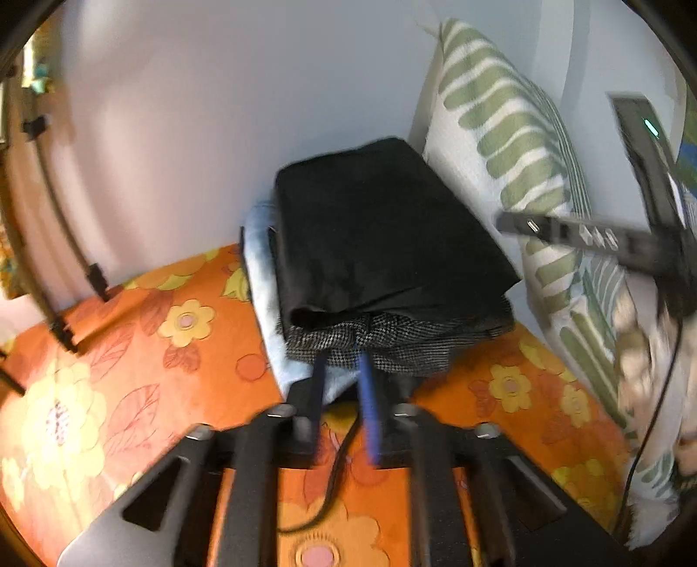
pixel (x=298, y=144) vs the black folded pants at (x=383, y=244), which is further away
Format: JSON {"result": "pixel (x=298, y=144)"}
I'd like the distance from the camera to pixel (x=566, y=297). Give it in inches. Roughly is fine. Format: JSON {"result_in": 11}
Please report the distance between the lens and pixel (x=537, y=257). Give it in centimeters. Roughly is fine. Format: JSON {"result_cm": 33}
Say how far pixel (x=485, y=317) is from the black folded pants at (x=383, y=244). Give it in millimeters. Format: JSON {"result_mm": 110}
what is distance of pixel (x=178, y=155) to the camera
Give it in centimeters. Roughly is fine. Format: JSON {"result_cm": 24}
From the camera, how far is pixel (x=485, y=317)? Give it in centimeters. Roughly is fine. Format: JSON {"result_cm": 21}
